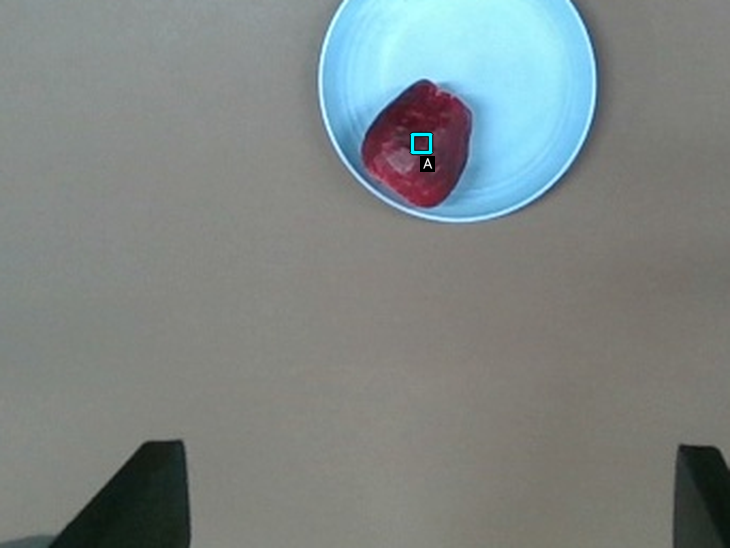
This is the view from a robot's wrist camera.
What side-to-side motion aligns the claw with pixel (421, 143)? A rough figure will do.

3 centimetres to the left

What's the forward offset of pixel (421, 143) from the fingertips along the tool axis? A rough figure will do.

~40 centimetres

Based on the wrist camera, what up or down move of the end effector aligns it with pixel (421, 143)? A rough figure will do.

5 centimetres up

